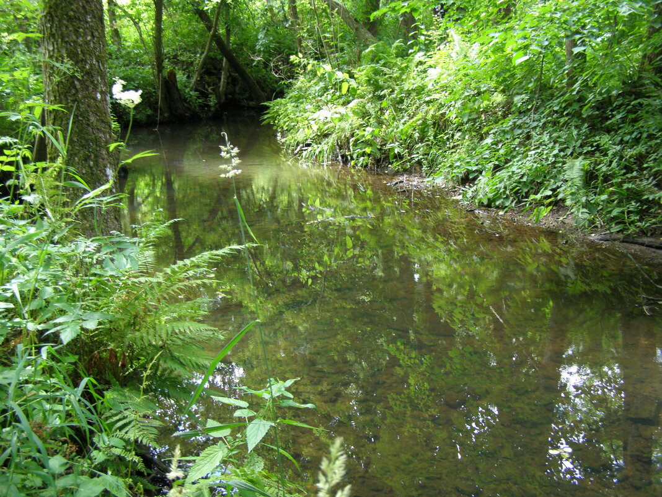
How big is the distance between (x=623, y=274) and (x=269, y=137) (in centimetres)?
1112

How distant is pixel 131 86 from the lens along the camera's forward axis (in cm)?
1627

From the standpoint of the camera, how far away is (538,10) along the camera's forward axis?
525cm

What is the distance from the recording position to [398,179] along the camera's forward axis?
7.52m

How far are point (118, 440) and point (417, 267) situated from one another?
3104 mm

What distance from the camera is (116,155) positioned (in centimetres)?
325

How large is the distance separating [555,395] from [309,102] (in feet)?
33.8

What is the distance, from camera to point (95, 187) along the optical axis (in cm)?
314

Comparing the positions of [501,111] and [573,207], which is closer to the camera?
[573,207]

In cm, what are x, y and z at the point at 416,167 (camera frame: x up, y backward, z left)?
(134, -764, -142)

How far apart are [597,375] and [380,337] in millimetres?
1302

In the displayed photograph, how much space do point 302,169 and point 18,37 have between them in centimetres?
672

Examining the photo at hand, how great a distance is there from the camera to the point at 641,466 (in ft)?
6.64

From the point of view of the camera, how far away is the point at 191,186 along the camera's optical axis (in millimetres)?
7934

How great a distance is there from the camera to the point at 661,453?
6.83 feet

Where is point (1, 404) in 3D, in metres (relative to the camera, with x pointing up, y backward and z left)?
(-0.48, -1.40, 1.00)

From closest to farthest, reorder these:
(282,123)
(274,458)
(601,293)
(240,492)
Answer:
1. (240,492)
2. (274,458)
3. (601,293)
4. (282,123)

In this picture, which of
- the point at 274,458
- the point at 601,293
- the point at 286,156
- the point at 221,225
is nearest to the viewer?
the point at 274,458

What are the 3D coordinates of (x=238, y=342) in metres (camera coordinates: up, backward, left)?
(-0.65, -3.17, 0.63)

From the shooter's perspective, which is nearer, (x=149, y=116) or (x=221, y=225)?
(x=221, y=225)

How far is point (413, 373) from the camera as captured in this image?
2.74 meters

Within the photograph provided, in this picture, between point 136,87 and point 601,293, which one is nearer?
point 601,293

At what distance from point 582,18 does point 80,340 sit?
5527mm
